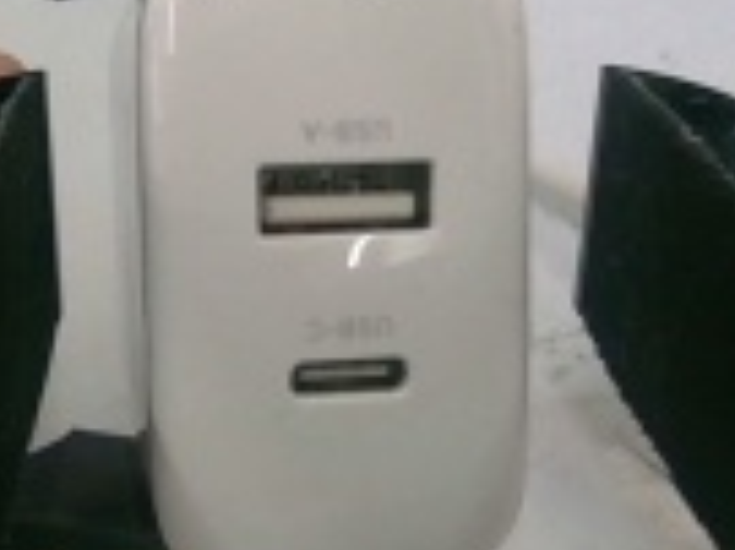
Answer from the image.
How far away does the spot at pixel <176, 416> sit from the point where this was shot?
89 millimeters.

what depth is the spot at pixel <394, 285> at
90 millimeters.

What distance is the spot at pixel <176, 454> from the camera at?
89 millimeters.

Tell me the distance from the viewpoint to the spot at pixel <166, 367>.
88 millimeters.

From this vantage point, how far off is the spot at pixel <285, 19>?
84 millimeters.

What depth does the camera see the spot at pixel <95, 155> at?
375 millimeters.

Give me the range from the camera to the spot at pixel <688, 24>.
376 millimeters.

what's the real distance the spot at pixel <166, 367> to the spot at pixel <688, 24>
320 millimeters.

